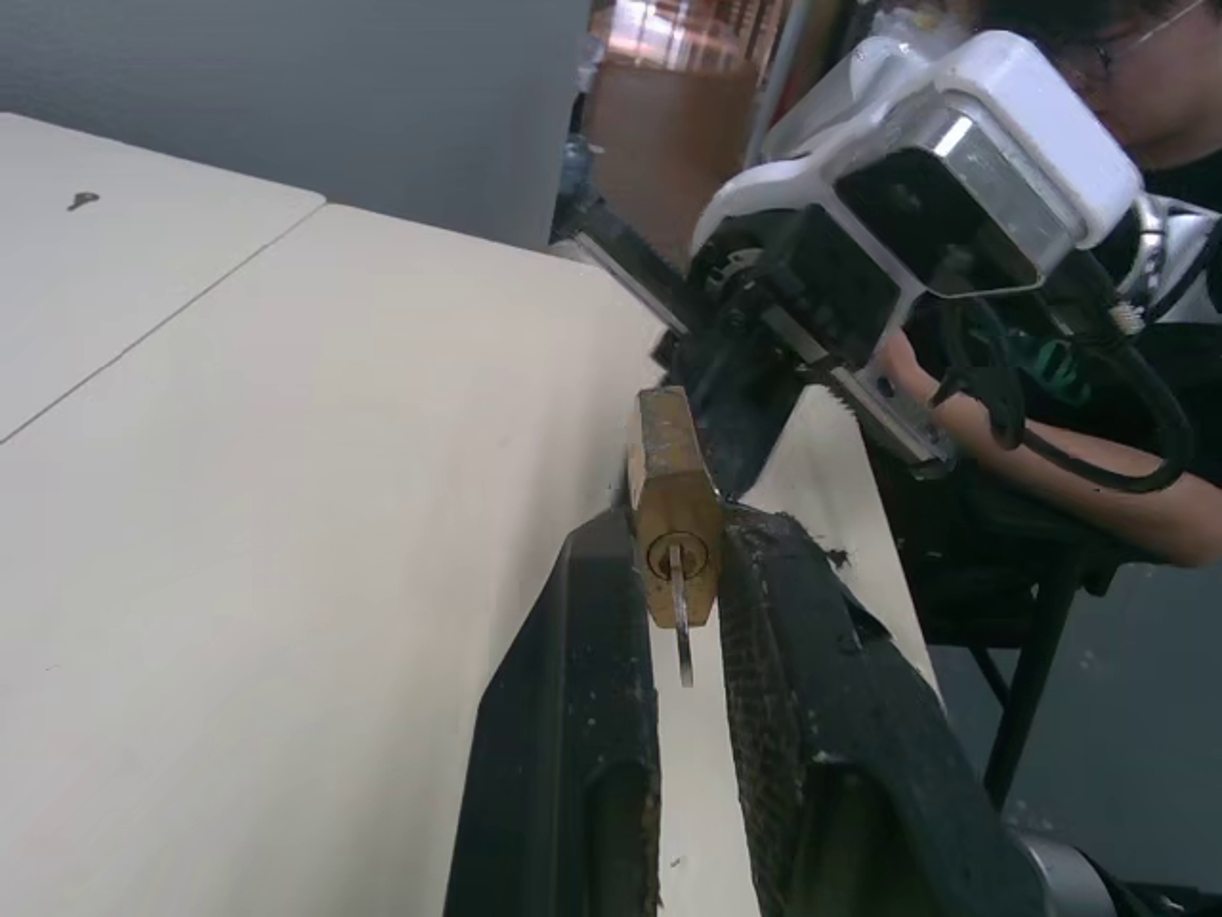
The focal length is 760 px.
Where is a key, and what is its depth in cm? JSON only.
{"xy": [682, 616], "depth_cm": 9.4}
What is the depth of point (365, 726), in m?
0.228
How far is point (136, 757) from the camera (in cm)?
20.4
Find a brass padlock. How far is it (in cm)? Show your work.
Position in the image: (673, 526)
Endpoints: (633, 514), (718, 502)
Span in the image = sqrt((718 - 633)^2 + (514 - 502)^2) = 86 px
True span: about 1.1 cm
Depth = focal length * true span / span in the image = 760 * 1.1 / 86 = 9.7 cm
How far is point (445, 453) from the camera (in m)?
0.342
